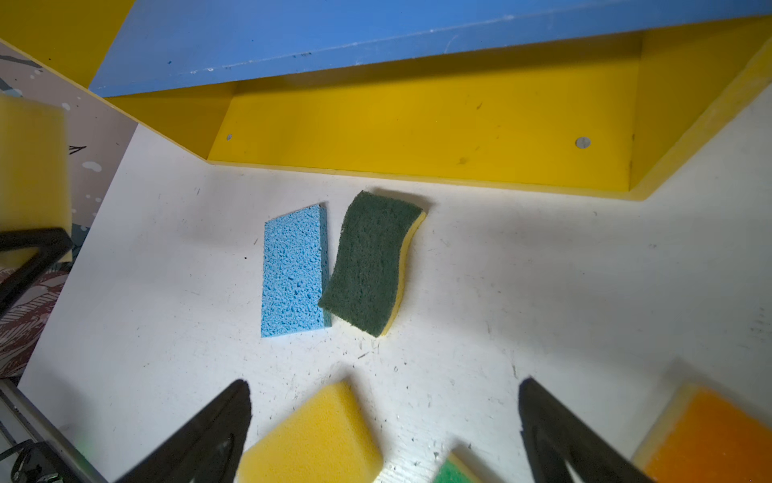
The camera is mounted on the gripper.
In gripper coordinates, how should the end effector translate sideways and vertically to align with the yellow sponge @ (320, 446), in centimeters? The in-plane displacement from the gripper axis to the yellow sponge @ (320, 446) amounts to 5.0cm to the left and 13.7cm down.
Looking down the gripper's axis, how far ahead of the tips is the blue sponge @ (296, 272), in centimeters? 17.0cm ahead.
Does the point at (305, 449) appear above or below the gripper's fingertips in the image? In the image, the point at (305, 449) is below the gripper's fingertips.
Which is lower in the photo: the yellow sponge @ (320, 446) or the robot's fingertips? In the photo, the yellow sponge @ (320, 446) appears lower than the robot's fingertips.
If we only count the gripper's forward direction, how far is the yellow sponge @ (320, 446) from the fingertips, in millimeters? Estimated 56mm.
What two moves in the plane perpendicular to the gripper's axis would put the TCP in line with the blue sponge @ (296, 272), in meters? To center the blue sponge @ (296, 272) on the tool axis, the gripper moves 0.092m to the left and 0.064m down.
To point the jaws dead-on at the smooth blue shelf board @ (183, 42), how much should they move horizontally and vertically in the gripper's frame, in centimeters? The alignment correction needed for the smooth blue shelf board @ (183, 42) in the gripper frame is 16.8cm to the left and 12.3cm up.
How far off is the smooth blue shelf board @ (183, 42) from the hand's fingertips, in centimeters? Approximately 29.1cm.
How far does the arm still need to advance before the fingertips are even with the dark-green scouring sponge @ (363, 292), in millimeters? Close to 127mm.
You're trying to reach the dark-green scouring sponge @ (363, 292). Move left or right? I'm going with left.
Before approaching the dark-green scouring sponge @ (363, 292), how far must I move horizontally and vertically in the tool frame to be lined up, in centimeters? Move the gripper 2.0cm to the left and 5.5cm down.
